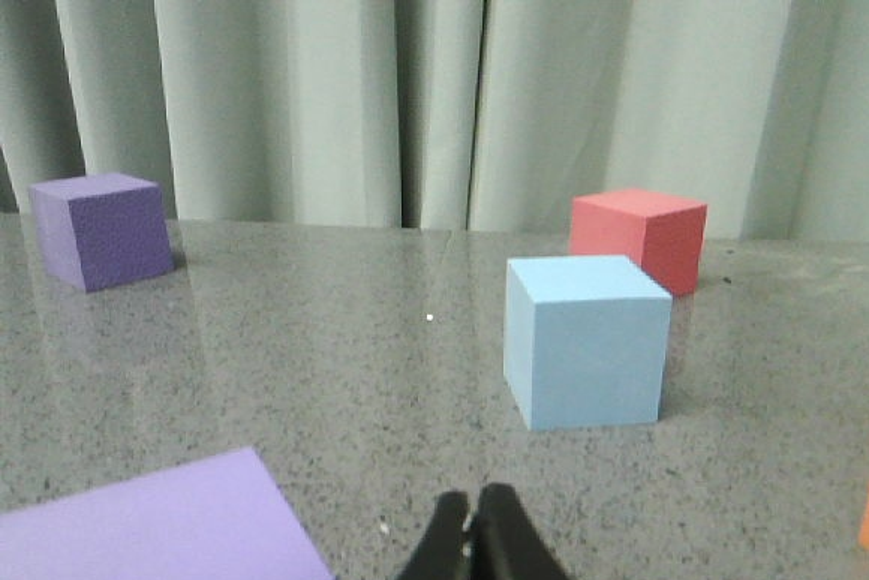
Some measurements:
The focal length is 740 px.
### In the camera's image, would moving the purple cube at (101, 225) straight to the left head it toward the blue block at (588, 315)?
no

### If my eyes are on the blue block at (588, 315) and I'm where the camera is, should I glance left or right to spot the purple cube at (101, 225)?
left

